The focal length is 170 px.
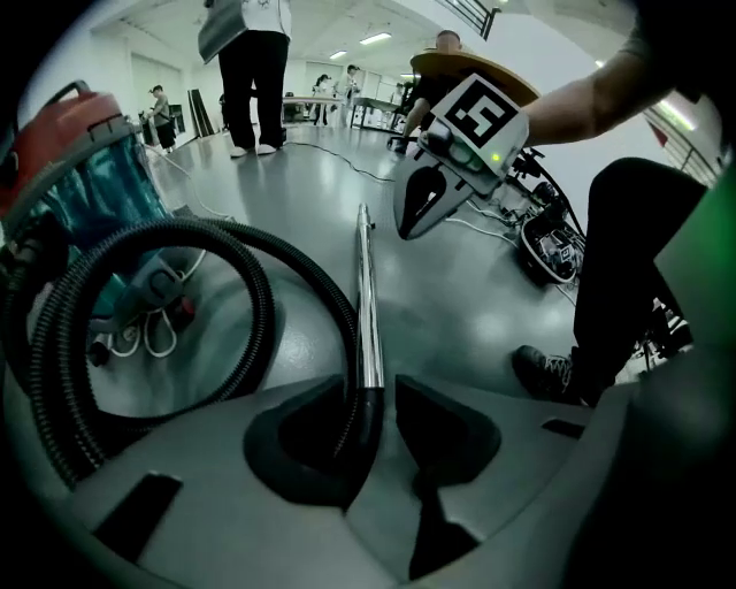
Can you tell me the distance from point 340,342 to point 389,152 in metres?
1.603

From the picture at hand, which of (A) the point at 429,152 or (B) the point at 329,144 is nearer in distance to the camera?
(A) the point at 429,152

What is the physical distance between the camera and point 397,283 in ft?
1.244

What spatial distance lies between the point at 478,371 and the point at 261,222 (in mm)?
637

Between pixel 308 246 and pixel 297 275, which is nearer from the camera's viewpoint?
pixel 297 275

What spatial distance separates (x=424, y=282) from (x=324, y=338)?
25.8cm

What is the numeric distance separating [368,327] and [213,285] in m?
0.326

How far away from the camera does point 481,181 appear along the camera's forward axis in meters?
0.148

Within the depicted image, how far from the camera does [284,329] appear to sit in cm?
27.3

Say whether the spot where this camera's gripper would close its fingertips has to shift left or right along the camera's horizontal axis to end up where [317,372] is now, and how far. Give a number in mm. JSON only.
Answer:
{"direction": "left", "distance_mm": 84}

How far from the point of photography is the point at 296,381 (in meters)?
0.231

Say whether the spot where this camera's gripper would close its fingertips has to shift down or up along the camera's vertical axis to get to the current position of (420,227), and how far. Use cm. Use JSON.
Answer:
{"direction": "up", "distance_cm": 13.1}

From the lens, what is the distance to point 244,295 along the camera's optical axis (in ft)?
0.961

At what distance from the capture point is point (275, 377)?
0.227m

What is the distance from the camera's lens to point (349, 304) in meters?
0.290

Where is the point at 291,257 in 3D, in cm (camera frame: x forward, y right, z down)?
(28.2, -13.1, -5.8)

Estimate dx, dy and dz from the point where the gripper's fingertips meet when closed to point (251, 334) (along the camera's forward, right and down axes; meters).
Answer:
(0.117, -0.181, 0.012)

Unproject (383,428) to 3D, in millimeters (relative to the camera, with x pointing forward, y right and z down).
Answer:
(215, 23, 202)

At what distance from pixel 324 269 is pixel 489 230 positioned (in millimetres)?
751

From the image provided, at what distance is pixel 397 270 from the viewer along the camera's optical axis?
1.323ft

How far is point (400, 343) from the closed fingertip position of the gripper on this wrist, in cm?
20.1

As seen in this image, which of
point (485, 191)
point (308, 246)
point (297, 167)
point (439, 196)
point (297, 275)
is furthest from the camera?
point (297, 167)

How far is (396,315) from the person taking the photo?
331 millimetres

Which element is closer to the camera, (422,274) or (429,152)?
(429,152)

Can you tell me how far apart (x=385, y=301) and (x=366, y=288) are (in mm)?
67

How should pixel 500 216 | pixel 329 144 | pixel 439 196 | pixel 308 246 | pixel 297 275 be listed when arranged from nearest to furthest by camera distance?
pixel 439 196, pixel 297 275, pixel 308 246, pixel 500 216, pixel 329 144

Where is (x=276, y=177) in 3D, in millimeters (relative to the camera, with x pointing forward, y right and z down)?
(622, -393, -487)
